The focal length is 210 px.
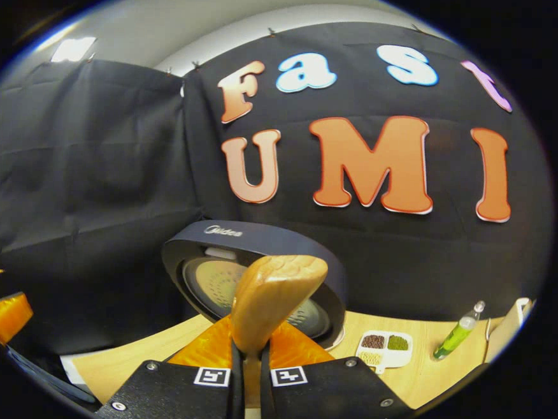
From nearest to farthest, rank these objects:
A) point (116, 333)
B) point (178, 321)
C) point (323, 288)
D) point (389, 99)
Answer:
1. point (323, 288)
2. point (389, 99)
3. point (116, 333)
4. point (178, 321)

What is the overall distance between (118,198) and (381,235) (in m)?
1.017

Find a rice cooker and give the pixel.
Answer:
(289,241)

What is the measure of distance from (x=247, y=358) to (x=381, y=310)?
2.163 feet

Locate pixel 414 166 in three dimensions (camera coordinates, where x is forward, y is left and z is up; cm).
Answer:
(47.3, -38.7, 14.2)

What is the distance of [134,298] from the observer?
646mm

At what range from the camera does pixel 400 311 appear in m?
0.509

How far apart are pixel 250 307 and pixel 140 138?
92.7cm

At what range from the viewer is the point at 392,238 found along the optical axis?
0.533 meters

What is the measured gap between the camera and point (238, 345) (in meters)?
0.084

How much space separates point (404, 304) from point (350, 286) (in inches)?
8.37

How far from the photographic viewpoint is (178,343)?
39.7 centimetres

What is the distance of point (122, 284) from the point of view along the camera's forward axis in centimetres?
61.4

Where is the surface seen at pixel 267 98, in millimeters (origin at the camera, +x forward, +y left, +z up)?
(653, 24, 465)

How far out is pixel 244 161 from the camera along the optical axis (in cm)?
74.7

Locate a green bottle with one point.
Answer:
[455,334]

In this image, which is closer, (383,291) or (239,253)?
(239,253)

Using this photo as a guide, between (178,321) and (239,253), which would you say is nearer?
(239,253)

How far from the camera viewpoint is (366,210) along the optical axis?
57.0 centimetres
